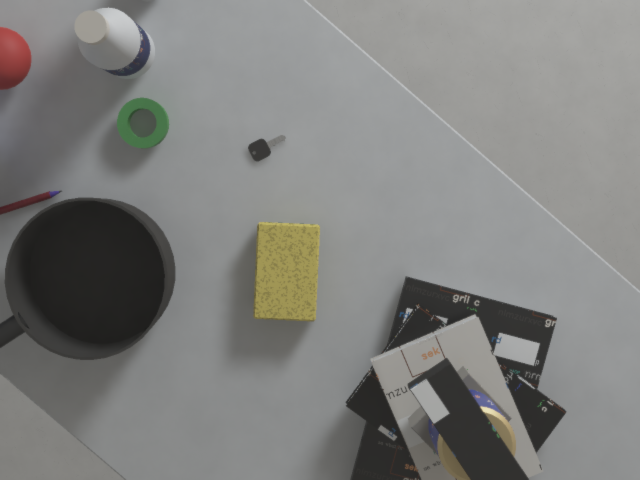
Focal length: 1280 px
1. What's the distance between the bottle seen at (114, 42) and the pot seen at (87, 278) (cm)?
30 centimeters
2. What is the depth value of the key seen at (263, 147) (cm)?
142 centimeters
3. Find the depth of the bottle seen at (114, 42). Report lengths in cm.
124 centimeters
4. How much distance separates the camera from the pot seen at (87, 278) (cm)?
142 centimeters
